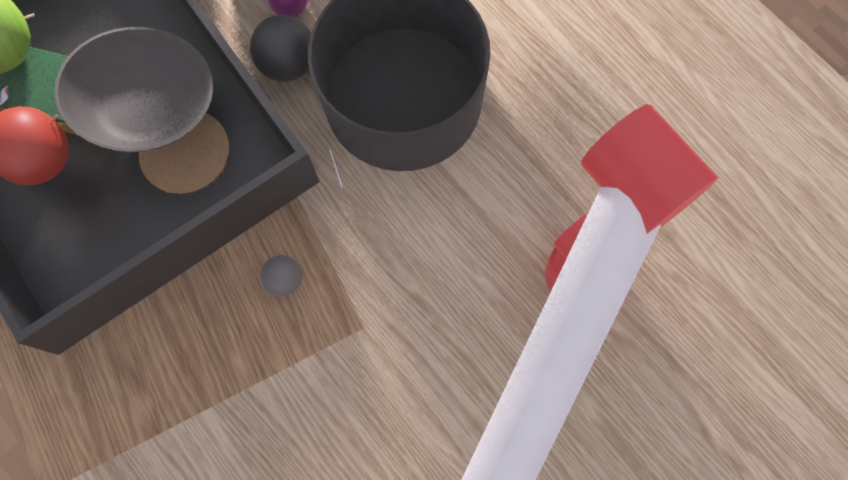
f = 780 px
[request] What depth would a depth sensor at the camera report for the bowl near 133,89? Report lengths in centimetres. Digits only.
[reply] 78.2
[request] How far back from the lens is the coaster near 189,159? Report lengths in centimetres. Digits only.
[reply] 78.8
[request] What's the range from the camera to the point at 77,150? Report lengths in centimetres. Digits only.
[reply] 79.7
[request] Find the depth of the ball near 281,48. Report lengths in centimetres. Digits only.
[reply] 76.0
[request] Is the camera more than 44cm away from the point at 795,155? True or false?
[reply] True
